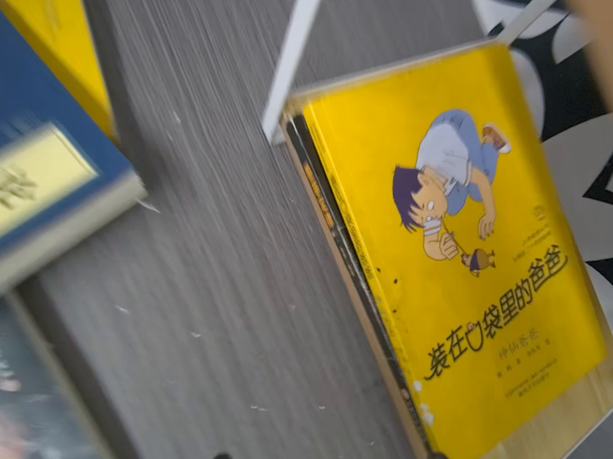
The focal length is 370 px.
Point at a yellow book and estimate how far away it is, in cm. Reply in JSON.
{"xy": [455, 272], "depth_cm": 22.3}
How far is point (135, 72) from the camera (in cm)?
23.2
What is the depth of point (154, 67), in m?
0.236
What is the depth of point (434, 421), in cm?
20.7
